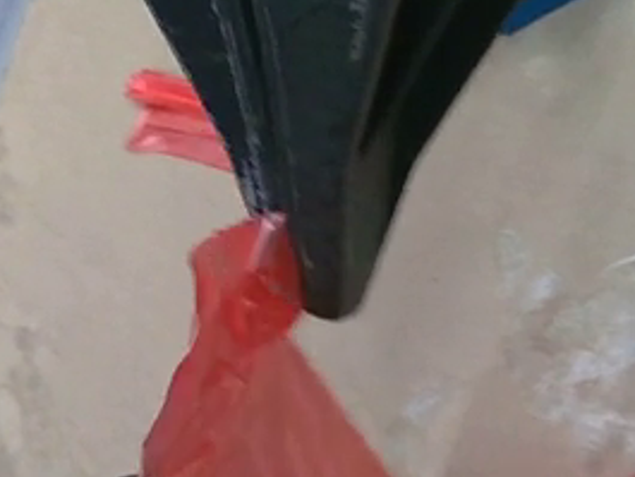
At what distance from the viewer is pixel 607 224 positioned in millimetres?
425

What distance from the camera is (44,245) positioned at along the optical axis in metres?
0.57

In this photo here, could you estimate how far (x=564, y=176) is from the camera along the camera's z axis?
44.1 cm

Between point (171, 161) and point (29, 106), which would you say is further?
point (29, 106)

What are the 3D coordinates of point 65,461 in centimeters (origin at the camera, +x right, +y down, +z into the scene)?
(-14.4, 12.7, 51.3)

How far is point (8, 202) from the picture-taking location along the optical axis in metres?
0.59

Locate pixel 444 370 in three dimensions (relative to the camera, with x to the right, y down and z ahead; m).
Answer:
(0.058, 0.062, 0.437)

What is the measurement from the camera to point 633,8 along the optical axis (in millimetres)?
450

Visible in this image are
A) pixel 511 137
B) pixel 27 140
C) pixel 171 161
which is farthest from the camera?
pixel 27 140

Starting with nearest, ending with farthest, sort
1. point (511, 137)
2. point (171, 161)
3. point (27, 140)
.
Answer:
point (511, 137)
point (171, 161)
point (27, 140)

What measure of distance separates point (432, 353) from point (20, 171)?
1.004 feet

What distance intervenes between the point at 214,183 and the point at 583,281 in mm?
207

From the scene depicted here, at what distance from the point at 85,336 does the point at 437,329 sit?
212mm

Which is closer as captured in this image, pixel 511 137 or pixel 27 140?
pixel 511 137

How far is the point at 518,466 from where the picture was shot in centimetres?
40.9

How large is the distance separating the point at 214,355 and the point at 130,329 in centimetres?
36.8

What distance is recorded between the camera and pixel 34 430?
1.736 ft

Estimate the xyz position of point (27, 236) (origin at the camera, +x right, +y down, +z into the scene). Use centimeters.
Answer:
(-18.3, -0.2, 57.7)

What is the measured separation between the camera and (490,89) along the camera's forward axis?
46.9 centimetres

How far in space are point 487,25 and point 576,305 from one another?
0.28 m

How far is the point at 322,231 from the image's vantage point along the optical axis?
146 mm

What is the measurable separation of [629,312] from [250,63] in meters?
0.32
